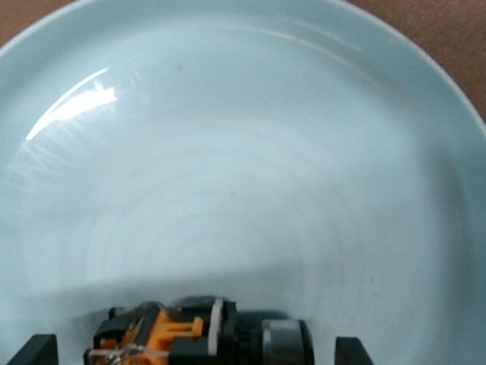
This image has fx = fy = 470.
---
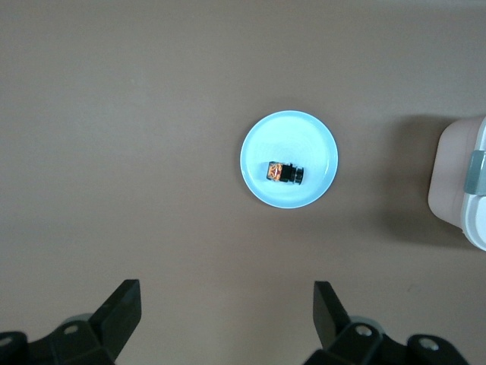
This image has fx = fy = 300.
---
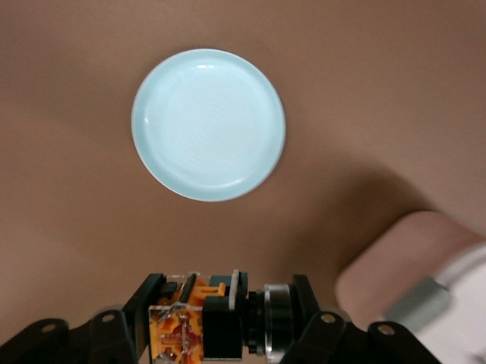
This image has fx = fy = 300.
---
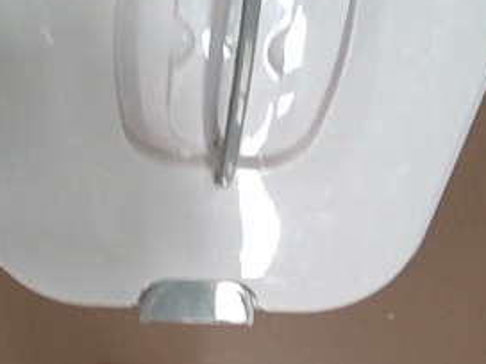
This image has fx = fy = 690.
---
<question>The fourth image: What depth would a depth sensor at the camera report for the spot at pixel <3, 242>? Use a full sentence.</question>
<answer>Relative to the camera, the spot at pixel <3, 242> sits at a depth of 34.4 centimeters.</answer>
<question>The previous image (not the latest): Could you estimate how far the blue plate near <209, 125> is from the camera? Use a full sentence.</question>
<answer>Along the camera's viewing axis, the blue plate near <209, 125> is 37.5 centimeters out.</answer>
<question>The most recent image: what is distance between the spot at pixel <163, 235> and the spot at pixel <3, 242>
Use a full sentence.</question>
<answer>The real-world distance between the spot at pixel <163, 235> and the spot at pixel <3, 242> is approximately 8.2 centimeters.</answer>
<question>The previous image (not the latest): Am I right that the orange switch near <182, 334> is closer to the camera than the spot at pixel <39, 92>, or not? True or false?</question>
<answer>True.</answer>
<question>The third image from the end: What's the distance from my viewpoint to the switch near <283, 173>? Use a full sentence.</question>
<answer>Looking through the camera, the switch near <283, 173> is about 55.1 centimeters away.</answer>
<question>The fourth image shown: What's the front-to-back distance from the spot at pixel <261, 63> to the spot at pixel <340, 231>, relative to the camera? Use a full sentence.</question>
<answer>Taking the spot at pixel <261, 63> as the reference, the spot at pixel <340, 231> is farther away by 5.8 centimeters.</answer>
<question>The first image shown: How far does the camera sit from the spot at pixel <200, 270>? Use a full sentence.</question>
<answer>The spot at pixel <200, 270> has a depth from the camera of 15.7 centimeters.</answer>
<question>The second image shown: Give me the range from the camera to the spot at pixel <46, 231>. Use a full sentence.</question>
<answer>From where the picture was taken, the spot at pixel <46, 231> is about 60.0 centimeters away.</answer>
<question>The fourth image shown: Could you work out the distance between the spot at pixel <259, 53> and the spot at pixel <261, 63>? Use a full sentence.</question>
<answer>From the spot at pixel <259, 53> to the spot at pixel <261, 63> it is 0.5 centimeters.</answer>
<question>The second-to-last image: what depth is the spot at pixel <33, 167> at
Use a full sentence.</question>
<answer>From where the picture was taken, the spot at pixel <33, 167> is about 39.3 centimeters away.</answer>
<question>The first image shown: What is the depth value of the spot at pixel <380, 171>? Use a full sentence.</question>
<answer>The spot at pixel <380, 171> is at a depth of 15.0 centimeters.</answer>
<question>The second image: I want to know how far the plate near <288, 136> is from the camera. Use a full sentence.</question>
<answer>From the lens, the plate near <288, 136> is about 57.1 centimeters away.</answer>
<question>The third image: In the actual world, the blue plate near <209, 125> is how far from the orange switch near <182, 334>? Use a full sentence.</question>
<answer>The vector from the blue plate near <209, 125> to the orange switch near <182, 334> has a length of 28.6 centimeters.</answer>
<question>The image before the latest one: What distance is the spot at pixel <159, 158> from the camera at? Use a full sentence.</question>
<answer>Seen from the camera, the spot at pixel <159, 158> lies at a depth of 38.4 centimeters.</answer>
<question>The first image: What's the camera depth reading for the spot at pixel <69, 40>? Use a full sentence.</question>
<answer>Relative to the camera, the spot at pixel <69, 40> sits at a depth of 13.0 centimeters.</answer>
